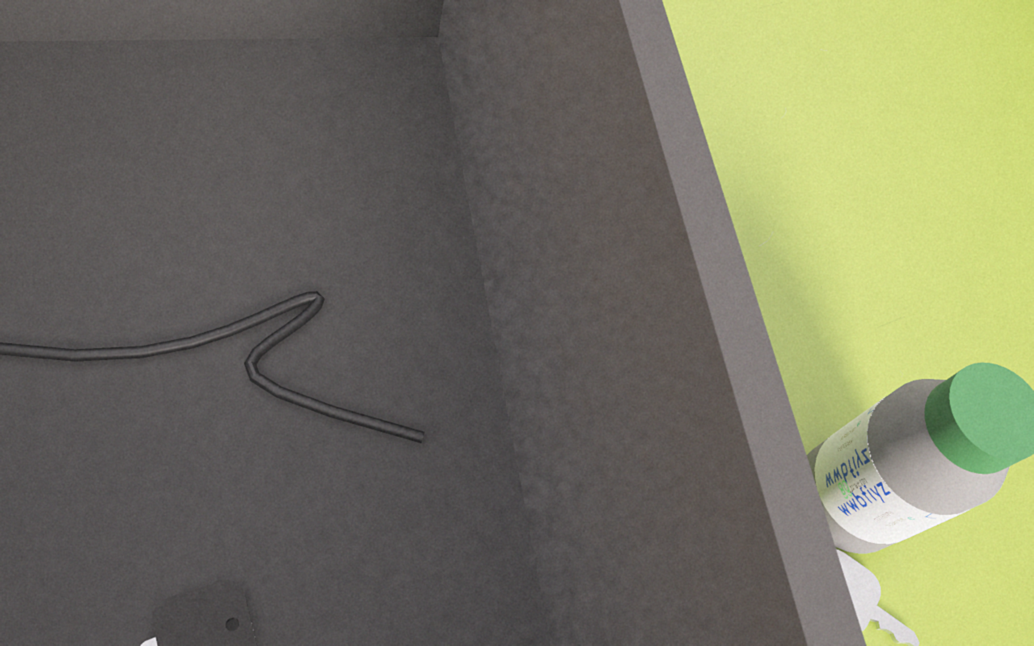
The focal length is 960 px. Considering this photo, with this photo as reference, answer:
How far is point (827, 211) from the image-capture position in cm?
40.9

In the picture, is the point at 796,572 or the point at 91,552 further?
the point at 91,552

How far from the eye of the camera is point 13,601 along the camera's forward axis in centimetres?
28.3

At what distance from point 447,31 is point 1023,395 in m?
0.25

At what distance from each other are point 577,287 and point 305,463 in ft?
0.41

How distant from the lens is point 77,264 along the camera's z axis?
0.33 m

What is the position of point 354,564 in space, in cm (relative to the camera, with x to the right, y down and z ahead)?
(-5.2, 7.7, 30.5)

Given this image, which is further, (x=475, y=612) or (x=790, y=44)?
(x=790, y=44)

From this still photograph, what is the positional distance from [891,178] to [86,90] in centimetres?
33.5

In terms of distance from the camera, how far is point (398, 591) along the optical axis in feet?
1.00

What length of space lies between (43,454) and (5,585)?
4.1 cm

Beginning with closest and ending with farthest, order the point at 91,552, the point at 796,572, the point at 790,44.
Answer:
the point at 796,572
the point at 91,552
the point at 790,44

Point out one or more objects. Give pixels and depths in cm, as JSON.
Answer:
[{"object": "bottle", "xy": [922, 455], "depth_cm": 28.4}]

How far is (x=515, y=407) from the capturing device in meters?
0.33

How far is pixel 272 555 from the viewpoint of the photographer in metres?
0.30

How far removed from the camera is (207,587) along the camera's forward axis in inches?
11.47

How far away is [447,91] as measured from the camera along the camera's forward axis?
397 millimetres

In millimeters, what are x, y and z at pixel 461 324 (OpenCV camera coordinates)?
(-20, 0, 350)
